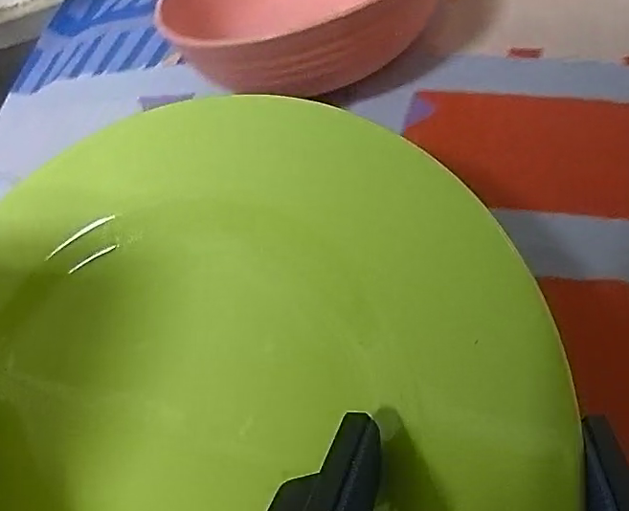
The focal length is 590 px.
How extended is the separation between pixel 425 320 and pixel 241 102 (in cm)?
8.8

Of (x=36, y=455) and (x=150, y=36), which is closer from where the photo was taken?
(x=36, y=455)

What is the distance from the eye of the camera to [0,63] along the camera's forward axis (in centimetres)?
48.9

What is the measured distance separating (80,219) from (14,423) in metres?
0.066

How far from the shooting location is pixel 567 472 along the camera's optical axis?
91 mm

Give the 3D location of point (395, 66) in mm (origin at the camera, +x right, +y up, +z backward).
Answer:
(33, 82, -247)

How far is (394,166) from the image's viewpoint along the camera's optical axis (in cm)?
14.0

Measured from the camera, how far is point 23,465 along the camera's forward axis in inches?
6.04

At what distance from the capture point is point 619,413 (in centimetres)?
13.8

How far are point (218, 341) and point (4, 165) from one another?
0.791ft

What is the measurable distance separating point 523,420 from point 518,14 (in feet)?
0.697

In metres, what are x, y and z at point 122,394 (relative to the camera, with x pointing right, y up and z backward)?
(-0.055, -0.037, -0.155)

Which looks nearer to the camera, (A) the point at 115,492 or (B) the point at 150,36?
(A) the point at 115,492

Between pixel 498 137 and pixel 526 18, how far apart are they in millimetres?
80

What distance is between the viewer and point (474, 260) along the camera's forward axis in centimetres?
12.0

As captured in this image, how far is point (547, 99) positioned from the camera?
211mm

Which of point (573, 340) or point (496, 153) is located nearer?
point (573, 340)

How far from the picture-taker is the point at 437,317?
0.389ft

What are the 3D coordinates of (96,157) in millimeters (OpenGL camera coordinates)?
(-73, 31, -182)

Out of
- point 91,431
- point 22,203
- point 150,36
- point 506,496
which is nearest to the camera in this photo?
point 506,496

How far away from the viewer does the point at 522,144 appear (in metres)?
0.201

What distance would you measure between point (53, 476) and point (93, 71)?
258 millimetres

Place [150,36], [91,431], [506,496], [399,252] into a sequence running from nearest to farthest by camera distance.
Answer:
[506,496], [399,252], [91,431], [150,36]
